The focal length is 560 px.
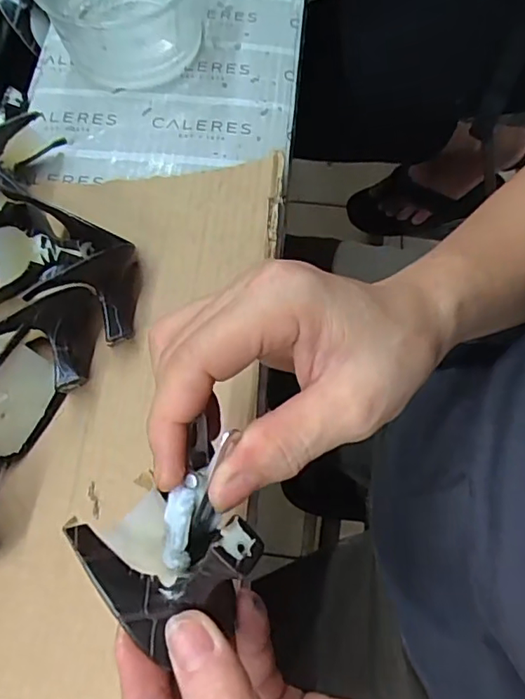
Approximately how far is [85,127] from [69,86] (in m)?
0.04

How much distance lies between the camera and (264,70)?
1.345ft

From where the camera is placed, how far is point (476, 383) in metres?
0.34

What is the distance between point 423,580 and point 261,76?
1.171 feet

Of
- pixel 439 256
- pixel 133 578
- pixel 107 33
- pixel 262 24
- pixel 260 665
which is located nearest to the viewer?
pixel 133 578

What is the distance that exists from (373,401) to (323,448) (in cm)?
2.5

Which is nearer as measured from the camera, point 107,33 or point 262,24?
point 107,33

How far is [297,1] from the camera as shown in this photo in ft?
1.44

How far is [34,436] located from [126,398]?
0.175ft

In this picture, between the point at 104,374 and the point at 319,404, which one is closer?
the point at 319,404

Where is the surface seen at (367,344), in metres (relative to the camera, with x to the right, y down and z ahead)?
(0.038, -0.002, 0.204)

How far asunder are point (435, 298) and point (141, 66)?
27.9 centimetres

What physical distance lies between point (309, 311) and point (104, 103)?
29.3cm

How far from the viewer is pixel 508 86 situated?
56.3 cm

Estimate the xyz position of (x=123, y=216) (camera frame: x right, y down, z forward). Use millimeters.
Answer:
(-89, -85, 353)

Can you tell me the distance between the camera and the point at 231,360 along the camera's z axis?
19.5cm

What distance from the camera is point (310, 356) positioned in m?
0.20

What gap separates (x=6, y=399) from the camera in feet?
0.95

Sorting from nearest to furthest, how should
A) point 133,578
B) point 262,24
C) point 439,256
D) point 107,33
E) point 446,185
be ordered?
point 133,578
point 439,256
point 107,33
point 262,24
point 446,185

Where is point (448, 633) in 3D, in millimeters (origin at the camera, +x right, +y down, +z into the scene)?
(102, 156, 314)

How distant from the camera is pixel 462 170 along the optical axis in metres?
0.85

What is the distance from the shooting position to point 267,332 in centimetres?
19.6
